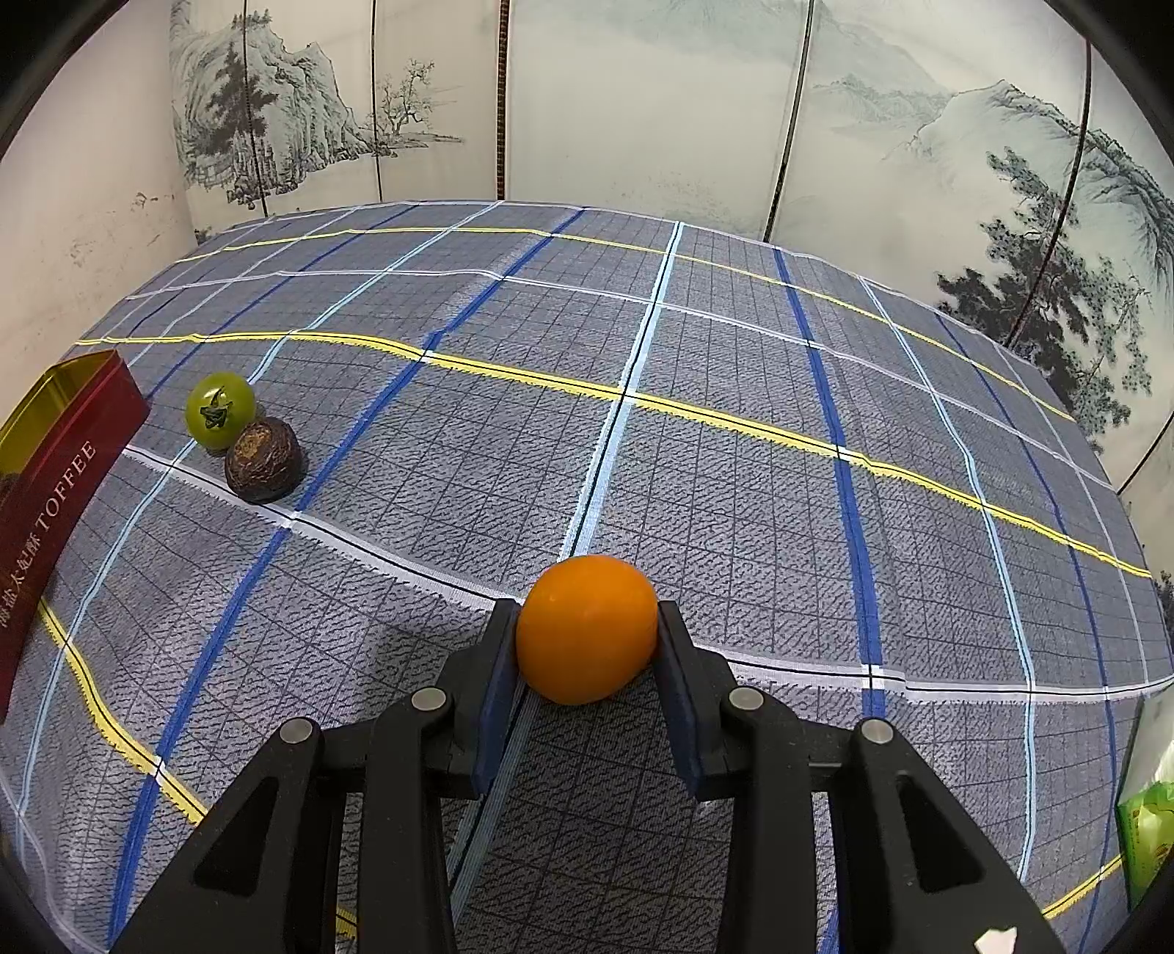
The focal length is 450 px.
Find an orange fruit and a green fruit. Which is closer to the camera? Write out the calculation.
Orange fruit: pixel (585, 634), depth: about 9.7 cm
Green fruit: pixel (221, 405), depth: about 14.7 cm
Compare the depths: 9.7 < 14.7
Closer: orange fruit
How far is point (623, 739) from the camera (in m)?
0.11
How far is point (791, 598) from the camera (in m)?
0.14
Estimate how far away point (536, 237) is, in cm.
34.2
